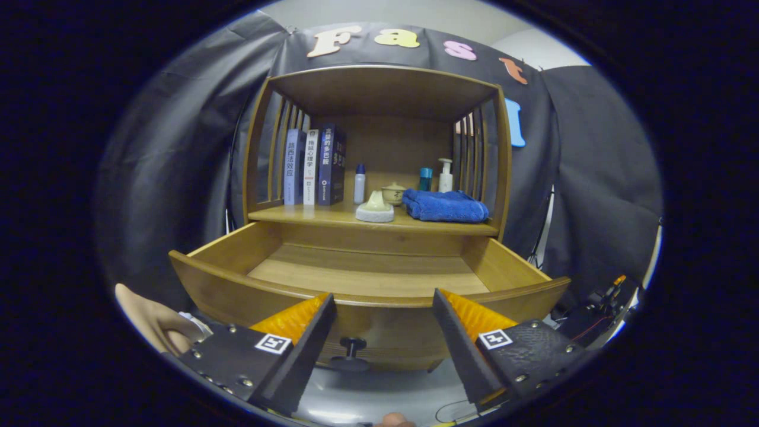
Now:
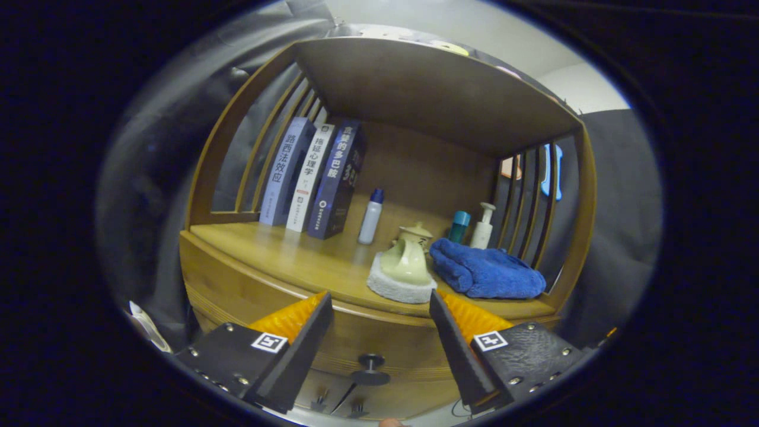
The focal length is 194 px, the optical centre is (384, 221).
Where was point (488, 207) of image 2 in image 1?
[446, 161]
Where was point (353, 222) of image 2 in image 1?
[348, 190]
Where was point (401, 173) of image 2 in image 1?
[375, 149]
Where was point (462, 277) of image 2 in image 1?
[414, 208]
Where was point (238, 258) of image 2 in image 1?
[286, 218]
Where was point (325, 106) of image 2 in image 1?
[306, 112]
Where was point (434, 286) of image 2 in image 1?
[392, 211]
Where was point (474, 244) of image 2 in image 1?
[440, 190]
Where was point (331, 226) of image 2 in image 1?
[333, 196]
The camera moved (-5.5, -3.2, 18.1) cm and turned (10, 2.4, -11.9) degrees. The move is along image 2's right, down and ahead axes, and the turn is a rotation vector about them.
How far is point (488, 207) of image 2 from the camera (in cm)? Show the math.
In image 1: (446, 161)
Lens distortion: too large to triangulate
Depth by eye ≈ 43.0 cm
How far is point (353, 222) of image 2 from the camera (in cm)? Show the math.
In image 1: (348, 190)
Lens distortion: small
With the camera's turn undone = (348, 190) rotated by (-10, -2.4, 11.9) degrees = (344, 216)
Disparity in x = 344 - 353 = -9 px, too small to triangulate
Depth by eye ≈ 51.1 cm
